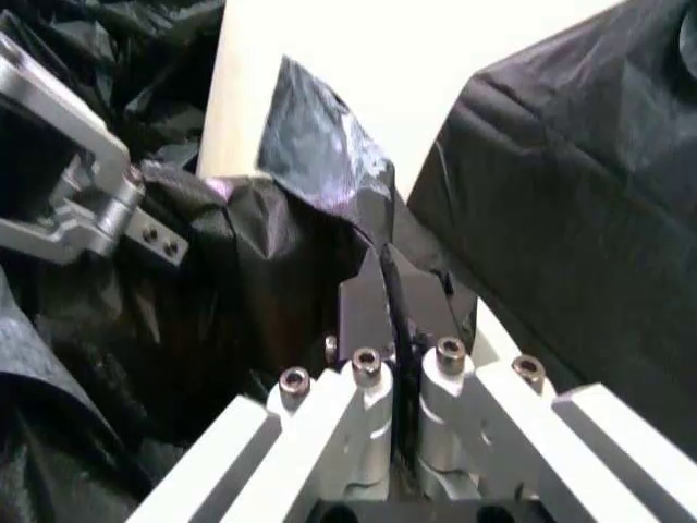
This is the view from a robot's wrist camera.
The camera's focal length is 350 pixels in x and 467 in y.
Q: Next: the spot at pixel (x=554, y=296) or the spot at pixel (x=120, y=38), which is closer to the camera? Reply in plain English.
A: Looks like the spot at pixel (x=554, y=296).
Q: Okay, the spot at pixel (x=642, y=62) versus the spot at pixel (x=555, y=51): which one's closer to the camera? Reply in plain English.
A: The spot at pixel (x=642, y=62), it seems.
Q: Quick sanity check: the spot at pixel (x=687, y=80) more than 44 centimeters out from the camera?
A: Nope.
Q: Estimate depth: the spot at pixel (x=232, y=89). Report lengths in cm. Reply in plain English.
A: Somewhere near 60.4 centimeters.
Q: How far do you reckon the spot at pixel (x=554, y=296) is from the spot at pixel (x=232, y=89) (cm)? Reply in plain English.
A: Roughly 53.6 centimeters.
